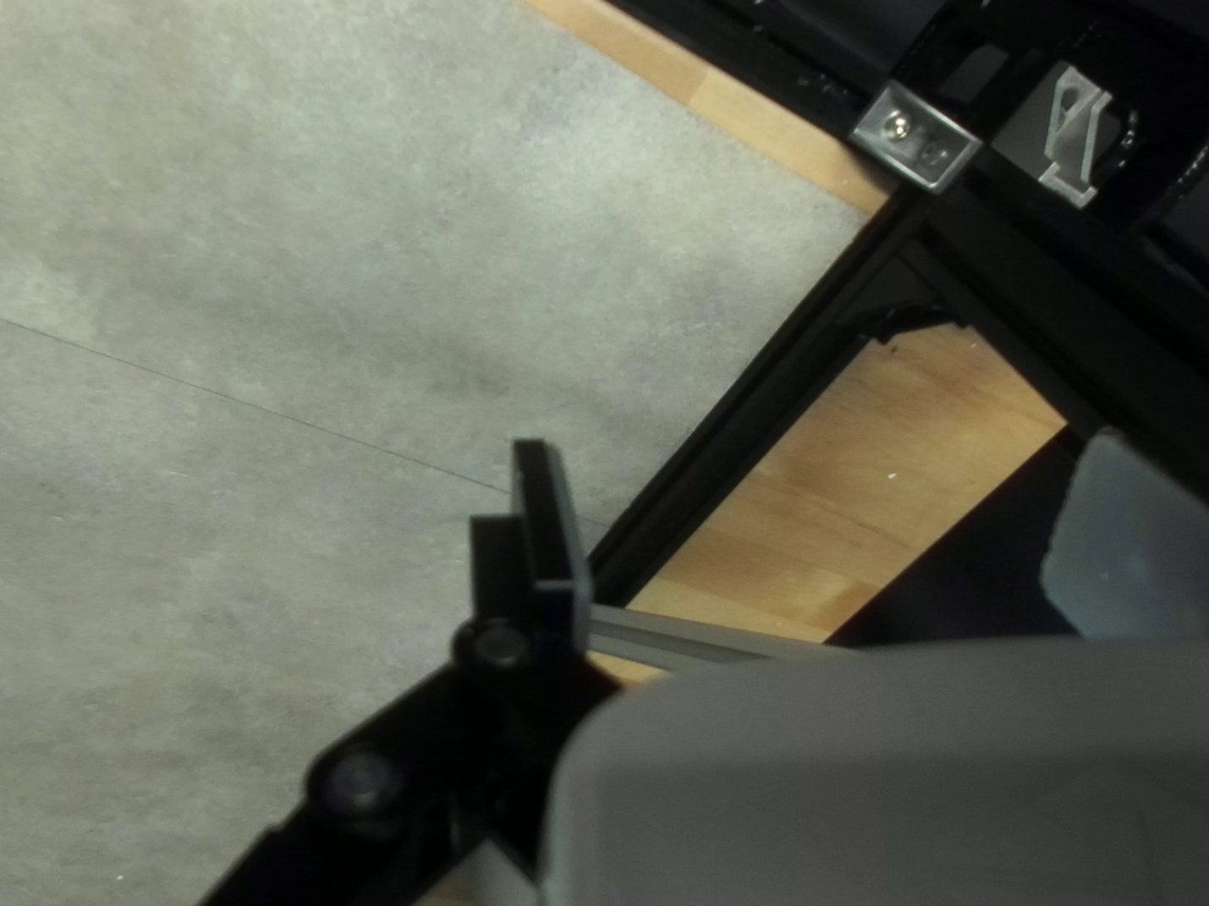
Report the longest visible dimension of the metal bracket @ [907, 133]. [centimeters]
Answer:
3.5
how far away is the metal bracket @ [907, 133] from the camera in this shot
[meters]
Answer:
0.293
